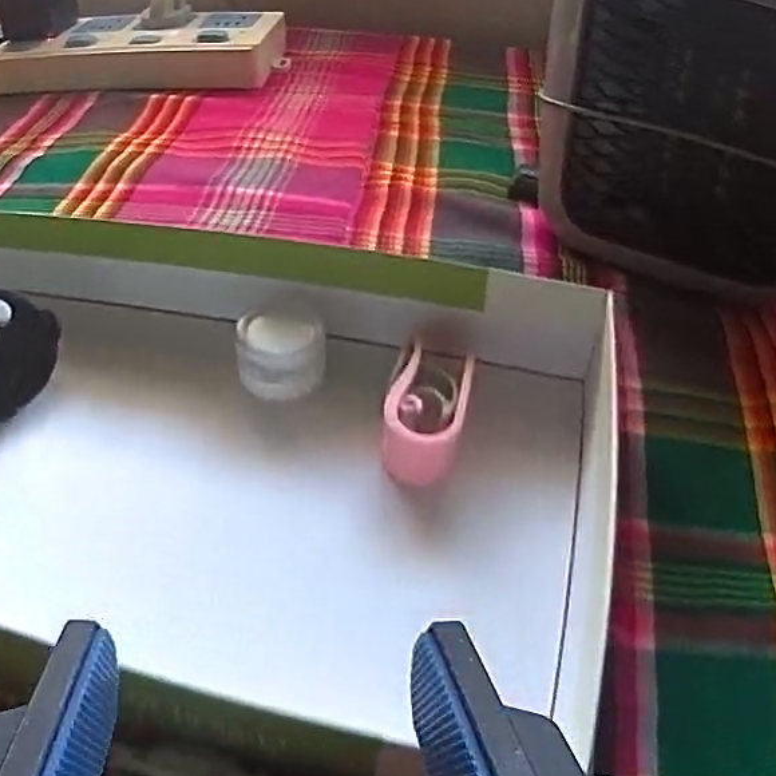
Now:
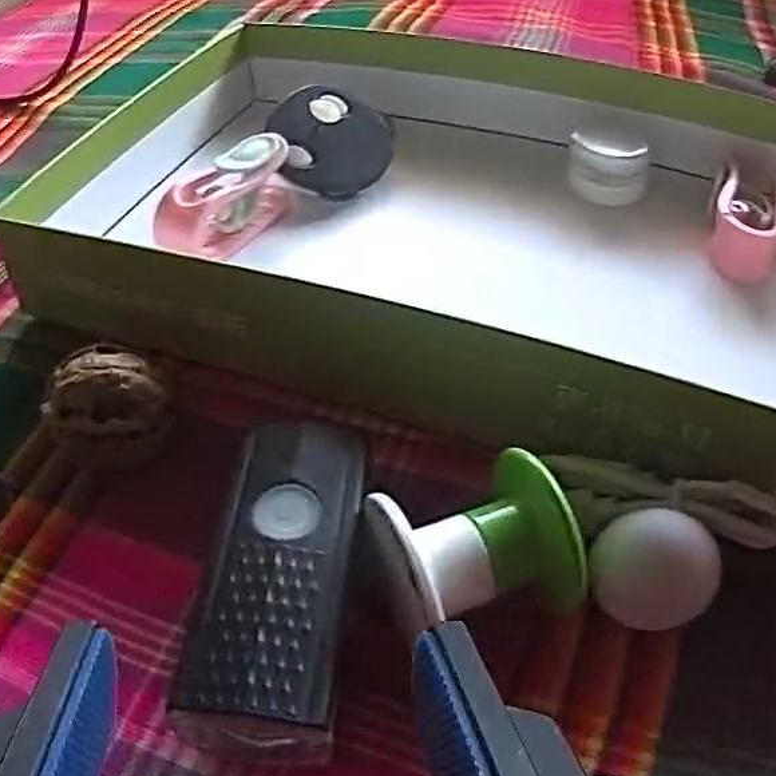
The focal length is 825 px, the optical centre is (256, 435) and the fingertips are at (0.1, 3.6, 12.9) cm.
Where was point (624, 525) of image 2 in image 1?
out of view
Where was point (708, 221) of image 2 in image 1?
[380, 421]
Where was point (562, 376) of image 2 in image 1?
[133, 689]
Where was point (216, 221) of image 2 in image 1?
out of view
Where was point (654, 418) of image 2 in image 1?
[231, 726]
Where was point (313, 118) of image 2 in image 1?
out of view
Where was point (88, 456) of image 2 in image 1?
out of view
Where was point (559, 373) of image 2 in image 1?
[130, 687]
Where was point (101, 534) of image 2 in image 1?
out of view
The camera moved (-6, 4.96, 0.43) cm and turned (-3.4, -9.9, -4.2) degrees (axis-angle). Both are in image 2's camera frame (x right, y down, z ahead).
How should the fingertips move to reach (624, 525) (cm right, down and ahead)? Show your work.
Match in image 1: out of view, so can't triangulate
Depth by eye ≈ 13.8 cm
Right of the camera ≈ 6.6 cm
Down from the camera ≈ 1.6 cm
Offset = (right, down, depth) − fingertips = (6.6, 1.6, 13.8) − (0.1, 3.6, 12.9) = (6.5, -2.0, 0.9) cm
Is that point where the fingertips would close? no
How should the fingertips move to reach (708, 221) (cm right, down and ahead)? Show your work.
Match in image 1: (380, 421)
Lens distortion: too large to triangulate
Depth by eye ≈ 22.4 cm
Right of the camera ≈ 14.1 cm
Down from the camera ≈ -6.7 cm
Offset = (right, down, depth) − fingertips = (14.1, -6.7, 22.4) − (0.1, 3.6, 12.9) = (14.0, -10.3, 9.5) cm
Is that point where the fingertips would close? no
